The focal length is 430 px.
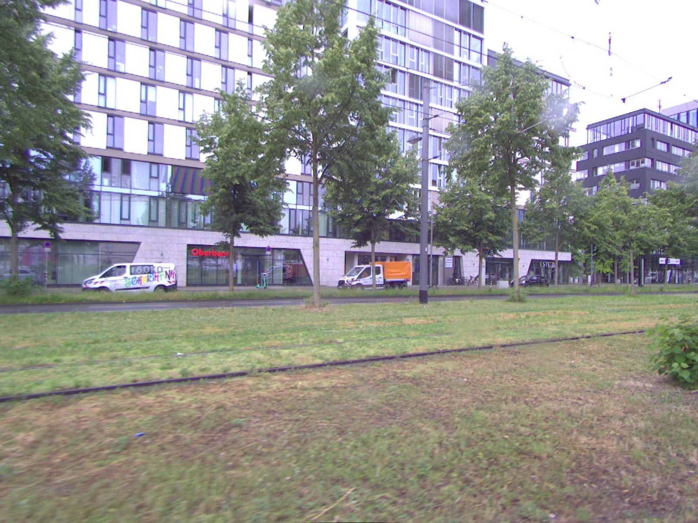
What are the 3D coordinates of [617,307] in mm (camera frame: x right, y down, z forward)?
(9962, 1631, 15792)

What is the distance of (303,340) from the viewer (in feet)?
25.7

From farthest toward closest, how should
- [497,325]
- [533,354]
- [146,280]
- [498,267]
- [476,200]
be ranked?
[498,267] > [476,200] > [146,280] > [497,325] > [533,354]

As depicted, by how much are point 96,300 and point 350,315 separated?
14.8 meters

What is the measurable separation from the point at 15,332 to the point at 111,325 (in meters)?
1.66

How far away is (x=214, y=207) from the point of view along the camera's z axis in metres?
26.3

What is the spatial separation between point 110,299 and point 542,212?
1400 inches

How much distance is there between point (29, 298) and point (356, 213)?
17634 mm

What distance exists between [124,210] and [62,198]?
543 inches

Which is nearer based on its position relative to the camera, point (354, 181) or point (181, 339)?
point (181, 339)

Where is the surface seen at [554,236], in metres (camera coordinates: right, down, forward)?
(19.23, -2.26, 39.83)

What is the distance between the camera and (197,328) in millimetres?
8947

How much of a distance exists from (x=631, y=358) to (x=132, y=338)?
8.56 m

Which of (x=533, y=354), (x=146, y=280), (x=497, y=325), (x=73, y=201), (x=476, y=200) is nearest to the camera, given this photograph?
(x=533, y=354)

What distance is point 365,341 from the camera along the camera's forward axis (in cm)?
761

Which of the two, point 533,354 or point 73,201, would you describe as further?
point 73,201

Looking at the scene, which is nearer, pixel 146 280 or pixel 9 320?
pixel 9 320

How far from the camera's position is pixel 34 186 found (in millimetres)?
21012

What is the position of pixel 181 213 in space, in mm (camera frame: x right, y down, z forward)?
(-14225, -3906, 36671)

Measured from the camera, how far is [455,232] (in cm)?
3356

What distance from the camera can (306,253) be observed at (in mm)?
41756

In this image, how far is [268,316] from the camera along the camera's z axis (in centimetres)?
1179

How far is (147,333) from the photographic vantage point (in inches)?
323
